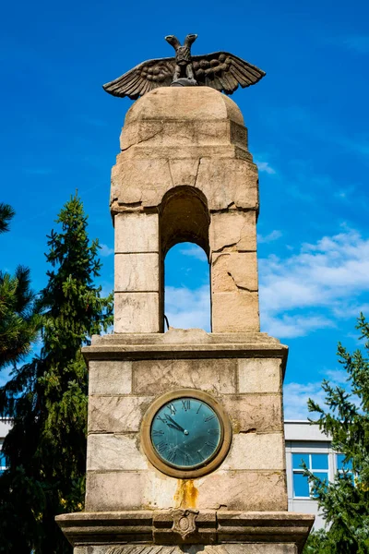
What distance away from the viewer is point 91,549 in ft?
23.9

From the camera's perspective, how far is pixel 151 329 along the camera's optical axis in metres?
8.29

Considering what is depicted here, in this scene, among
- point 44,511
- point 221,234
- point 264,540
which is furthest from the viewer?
point 44,511

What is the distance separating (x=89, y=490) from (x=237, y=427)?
1.34 m

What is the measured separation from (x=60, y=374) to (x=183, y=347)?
1026 centimetres

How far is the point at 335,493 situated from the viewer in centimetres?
1170

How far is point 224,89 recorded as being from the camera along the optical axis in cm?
977

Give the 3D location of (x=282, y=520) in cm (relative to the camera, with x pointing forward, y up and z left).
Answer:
(721, -191, -77)

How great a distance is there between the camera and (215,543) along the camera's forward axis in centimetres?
724

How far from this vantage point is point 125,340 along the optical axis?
8117 millimetres

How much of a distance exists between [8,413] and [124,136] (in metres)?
9.54

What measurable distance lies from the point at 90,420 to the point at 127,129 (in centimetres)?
304

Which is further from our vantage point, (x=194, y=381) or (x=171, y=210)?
(x=171, y=210)

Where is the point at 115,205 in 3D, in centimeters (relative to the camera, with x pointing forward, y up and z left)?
(873, 68, 65)

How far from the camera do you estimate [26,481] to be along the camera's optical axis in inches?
598

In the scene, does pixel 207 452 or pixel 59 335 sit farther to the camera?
pixel 59 335

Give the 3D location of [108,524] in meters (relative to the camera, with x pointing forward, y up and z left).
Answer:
(7.28, -1.96, 0.60)

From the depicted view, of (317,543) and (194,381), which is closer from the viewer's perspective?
(194,381)

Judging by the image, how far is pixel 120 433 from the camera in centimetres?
777

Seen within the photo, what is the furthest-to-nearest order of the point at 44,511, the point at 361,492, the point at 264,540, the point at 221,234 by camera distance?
the point at 44,511 > the point at 361,492 > the point at 221,234 > the point at 264,540

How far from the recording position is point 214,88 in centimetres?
972

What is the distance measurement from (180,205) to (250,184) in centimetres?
89

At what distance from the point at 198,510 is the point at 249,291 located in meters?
2.09
